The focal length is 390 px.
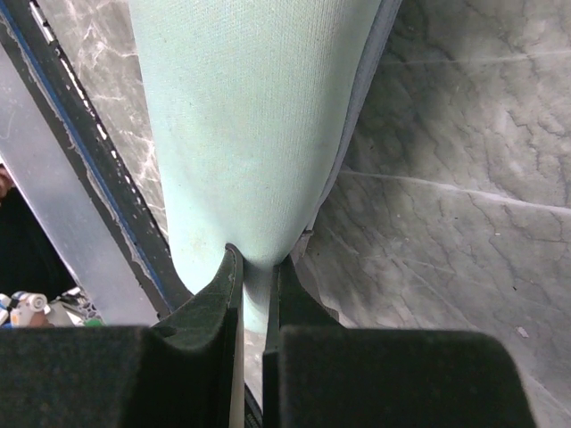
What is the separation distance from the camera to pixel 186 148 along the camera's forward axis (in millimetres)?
118

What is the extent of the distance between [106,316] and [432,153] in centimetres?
69.4

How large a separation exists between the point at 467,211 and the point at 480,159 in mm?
19

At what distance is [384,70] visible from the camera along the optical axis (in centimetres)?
12.3

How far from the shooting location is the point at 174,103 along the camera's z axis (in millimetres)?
109

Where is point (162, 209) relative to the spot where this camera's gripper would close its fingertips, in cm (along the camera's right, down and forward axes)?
(-8.5, -2.2, 14.5)

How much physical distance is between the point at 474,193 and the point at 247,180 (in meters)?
0.071

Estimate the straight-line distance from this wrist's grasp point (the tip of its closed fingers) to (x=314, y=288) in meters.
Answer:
0.063

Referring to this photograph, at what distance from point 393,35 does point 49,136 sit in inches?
15.93

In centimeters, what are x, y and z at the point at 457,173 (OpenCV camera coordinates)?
(5.4, -1.3, 12.3)

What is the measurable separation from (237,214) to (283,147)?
0.034m

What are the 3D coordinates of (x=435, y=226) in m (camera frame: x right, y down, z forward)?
(0.053, 0.004, 0.137)

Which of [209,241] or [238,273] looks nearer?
[238,273]

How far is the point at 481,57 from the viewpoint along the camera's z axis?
4.06 inches

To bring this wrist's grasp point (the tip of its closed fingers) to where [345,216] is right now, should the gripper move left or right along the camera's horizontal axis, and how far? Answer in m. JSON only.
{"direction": "right", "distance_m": 0.034}

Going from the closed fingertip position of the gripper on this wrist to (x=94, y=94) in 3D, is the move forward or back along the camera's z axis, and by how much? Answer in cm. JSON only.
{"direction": "forward", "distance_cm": 13.6}

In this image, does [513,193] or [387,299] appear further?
[387,299]

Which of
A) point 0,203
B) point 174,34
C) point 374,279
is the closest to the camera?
point 174,34

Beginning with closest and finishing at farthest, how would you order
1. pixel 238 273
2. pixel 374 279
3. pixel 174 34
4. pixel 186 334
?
pixel 186 334 < pixel 174 34 < pixel 238 273 < pixel 374 279

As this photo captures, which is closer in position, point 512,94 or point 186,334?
point 186,334

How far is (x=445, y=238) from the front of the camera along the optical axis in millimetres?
137

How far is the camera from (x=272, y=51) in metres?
0.081

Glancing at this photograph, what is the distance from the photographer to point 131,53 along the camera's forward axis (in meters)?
0.223

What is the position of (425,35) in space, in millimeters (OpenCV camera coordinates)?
(40, -51, 110)

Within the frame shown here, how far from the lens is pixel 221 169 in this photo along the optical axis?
4.45 inches

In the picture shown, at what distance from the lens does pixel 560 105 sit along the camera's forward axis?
0.096m
